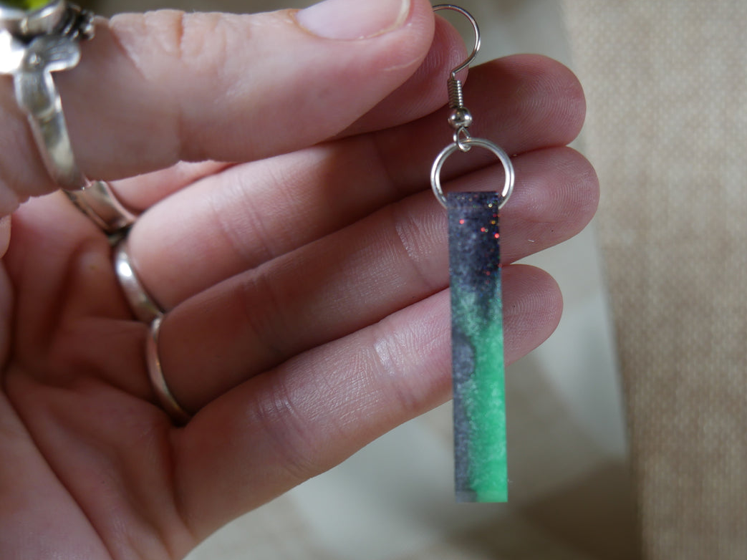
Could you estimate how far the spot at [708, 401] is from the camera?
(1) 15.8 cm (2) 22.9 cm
(2)
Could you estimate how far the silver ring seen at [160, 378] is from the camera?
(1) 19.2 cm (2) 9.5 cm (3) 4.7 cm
(1)
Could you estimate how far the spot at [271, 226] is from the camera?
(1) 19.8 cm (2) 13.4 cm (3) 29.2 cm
(1)
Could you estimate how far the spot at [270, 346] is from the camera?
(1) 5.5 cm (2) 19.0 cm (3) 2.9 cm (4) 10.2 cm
(2)
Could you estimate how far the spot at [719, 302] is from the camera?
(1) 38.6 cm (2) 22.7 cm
(2)
